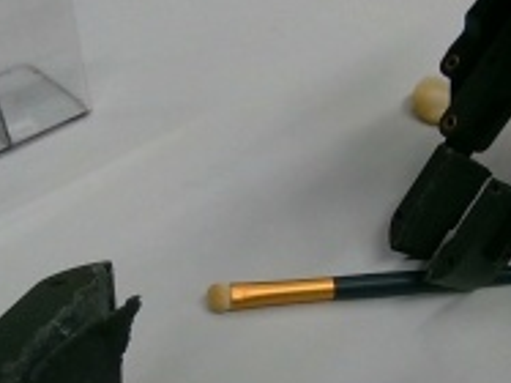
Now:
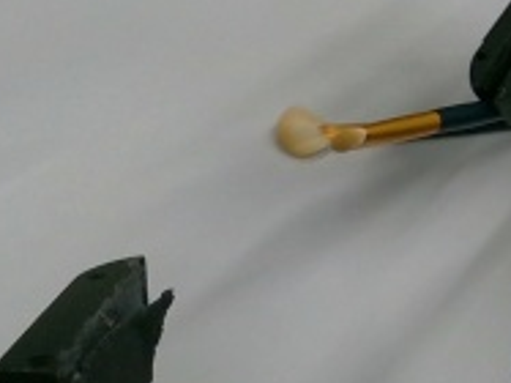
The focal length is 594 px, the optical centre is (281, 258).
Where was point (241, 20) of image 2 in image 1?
[374, 4]
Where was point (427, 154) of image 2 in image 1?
out of view
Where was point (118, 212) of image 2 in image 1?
[262, 164]
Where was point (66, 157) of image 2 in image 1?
[216, 116]
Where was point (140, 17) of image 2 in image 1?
[281, 0]
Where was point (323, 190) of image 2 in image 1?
hidden
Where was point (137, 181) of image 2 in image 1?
[279, 139]
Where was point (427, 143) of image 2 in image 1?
out of view
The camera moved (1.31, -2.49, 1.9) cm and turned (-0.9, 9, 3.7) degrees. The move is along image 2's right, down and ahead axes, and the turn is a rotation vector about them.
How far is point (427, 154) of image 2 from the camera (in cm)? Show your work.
Same point in image 1: out of view, so can't triangulate
Estimated depth ≈ 28.6 cm
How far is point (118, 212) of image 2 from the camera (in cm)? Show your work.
Same point in image 1: (262, 164)
Lens distortion: small
Corrected for the turn = (262, 164) rotated by (0.9, -9, -3.7) degrees = (161, 157)
Disparity in y = 157 − 212 = -55 px
Pixels from centre = 157 − 258 = -101 px
Depth = (focal length × move down − pixels from centre × move ahead) ÷ disparity = (594 × (-2.49) − (-101) × 1.9) ÷ (-55) = (-1479.06 − (-191.9)) ÷ (-55) = -1287.16 ÷ (-55) = 23.4 cm
